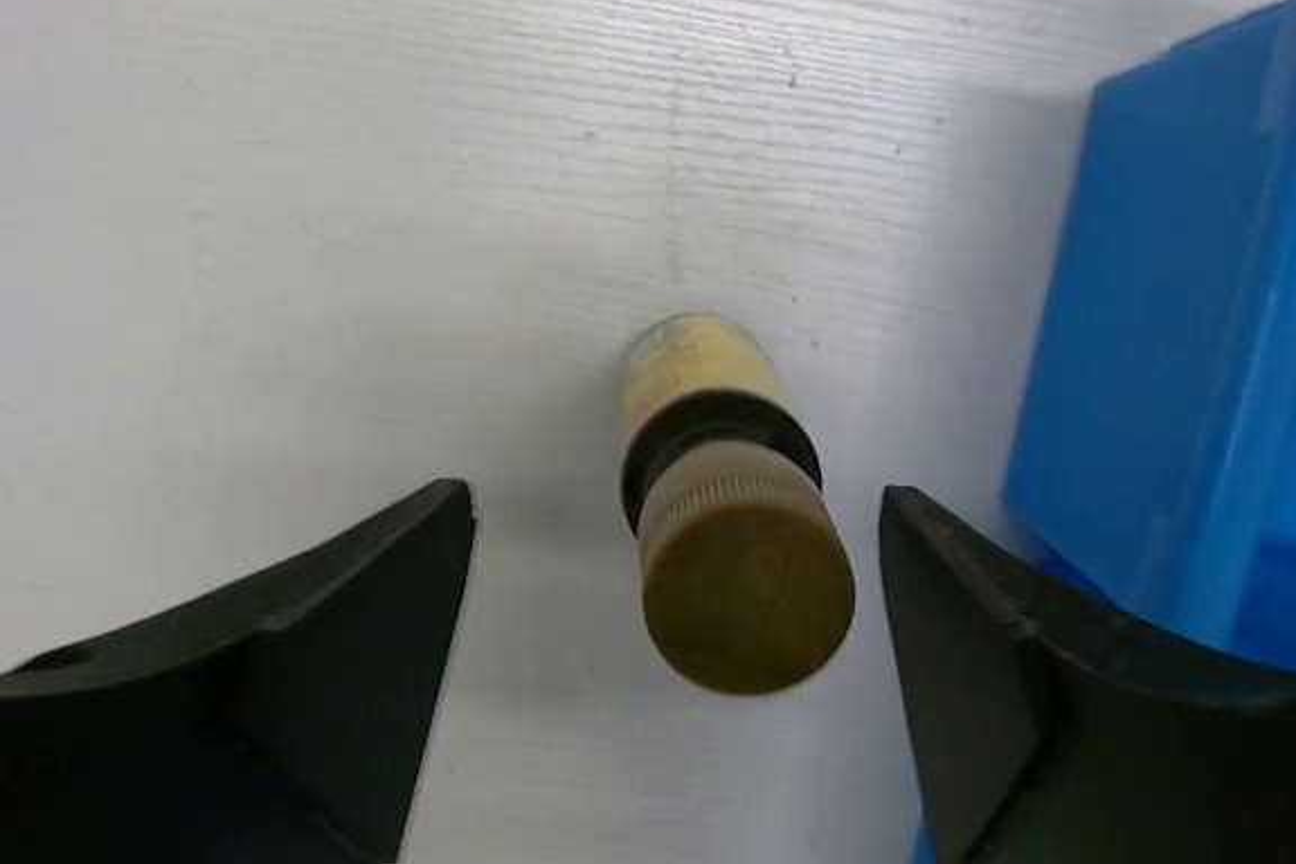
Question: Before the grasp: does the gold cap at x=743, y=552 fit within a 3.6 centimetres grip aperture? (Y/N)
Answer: Y

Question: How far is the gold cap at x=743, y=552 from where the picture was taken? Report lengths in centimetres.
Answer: approximately 11.1 centimetres

